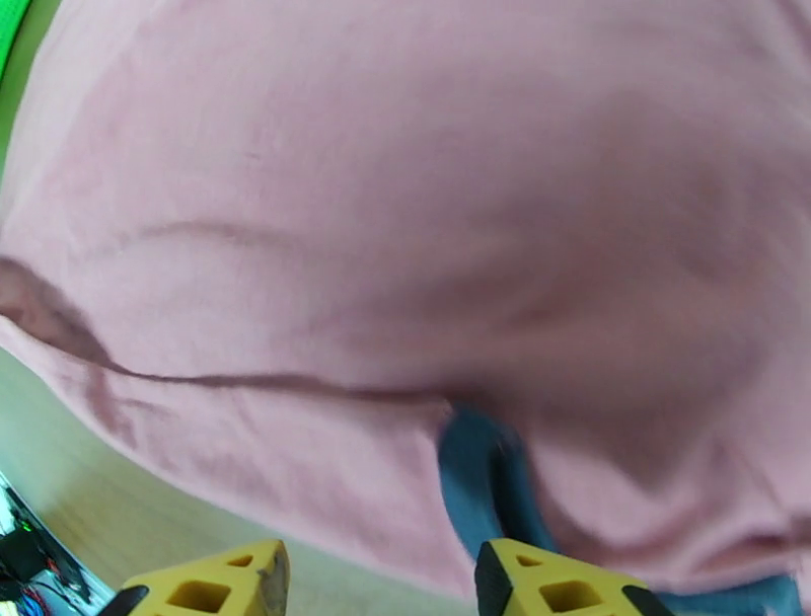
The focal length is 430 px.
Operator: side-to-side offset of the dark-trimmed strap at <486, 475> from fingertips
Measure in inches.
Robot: right 1.0 inches
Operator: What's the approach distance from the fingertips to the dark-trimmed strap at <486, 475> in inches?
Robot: around 1.1 inches
